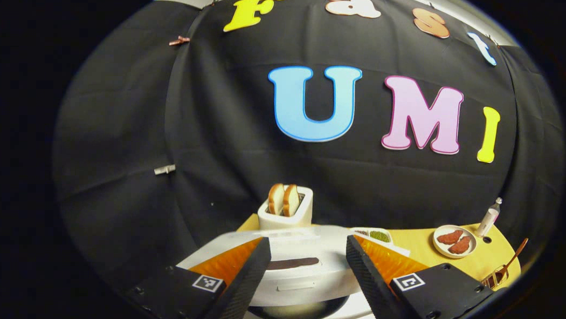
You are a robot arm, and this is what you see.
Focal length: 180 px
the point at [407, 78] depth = 0.427 meters
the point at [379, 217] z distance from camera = 0.573 meters
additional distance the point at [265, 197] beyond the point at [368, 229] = 0.176 meters
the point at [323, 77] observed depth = 0.521 meters
